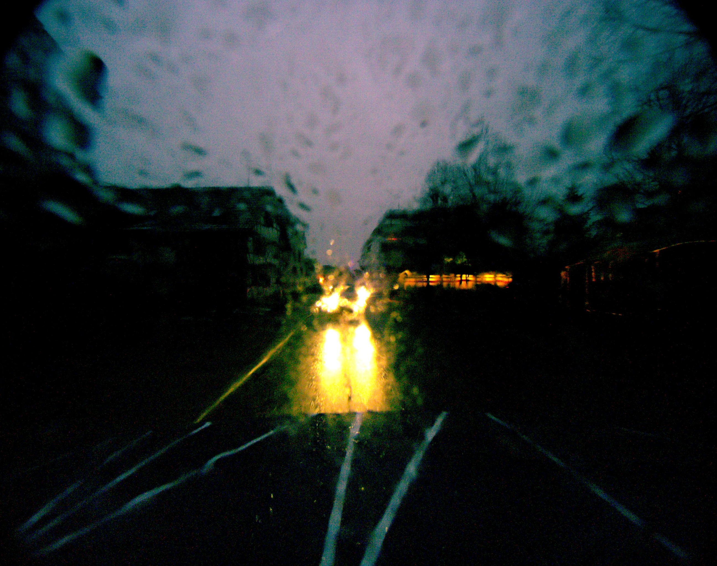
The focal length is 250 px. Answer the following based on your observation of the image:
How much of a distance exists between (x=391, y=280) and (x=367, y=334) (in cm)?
3309

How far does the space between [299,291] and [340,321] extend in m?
18.3

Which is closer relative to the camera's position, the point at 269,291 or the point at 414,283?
the point at 269,291

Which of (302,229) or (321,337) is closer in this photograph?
(321,337)

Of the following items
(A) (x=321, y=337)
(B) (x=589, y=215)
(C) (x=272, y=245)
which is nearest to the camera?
(A) (x=321, y=337)

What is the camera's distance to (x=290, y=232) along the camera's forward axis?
2532 centimetres

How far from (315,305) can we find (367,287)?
153 ft

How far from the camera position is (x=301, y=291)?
93.5 feet

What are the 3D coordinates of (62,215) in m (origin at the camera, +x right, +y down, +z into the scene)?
(-7.46, -1.77, 6.32)

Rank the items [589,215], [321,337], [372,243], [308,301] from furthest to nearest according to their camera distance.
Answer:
[372,243], [308,301], [589,215], [321,337]

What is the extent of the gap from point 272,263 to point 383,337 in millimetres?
15171

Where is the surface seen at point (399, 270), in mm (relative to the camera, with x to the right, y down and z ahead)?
(6133, -2380, 39170)

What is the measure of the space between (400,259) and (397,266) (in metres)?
1.24

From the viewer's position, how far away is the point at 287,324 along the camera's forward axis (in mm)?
10664

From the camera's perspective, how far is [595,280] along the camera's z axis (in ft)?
29.9

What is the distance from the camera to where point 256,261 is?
1722 centimetres

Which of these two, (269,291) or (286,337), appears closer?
(286,337)

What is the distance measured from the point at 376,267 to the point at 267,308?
30.6 meters

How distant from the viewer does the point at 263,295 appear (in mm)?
18449

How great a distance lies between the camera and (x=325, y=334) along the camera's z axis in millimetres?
8548

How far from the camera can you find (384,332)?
8703mm

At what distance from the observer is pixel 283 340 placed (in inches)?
299

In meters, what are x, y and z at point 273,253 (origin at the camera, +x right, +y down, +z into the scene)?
(-7.16, -2.68, 20.90)
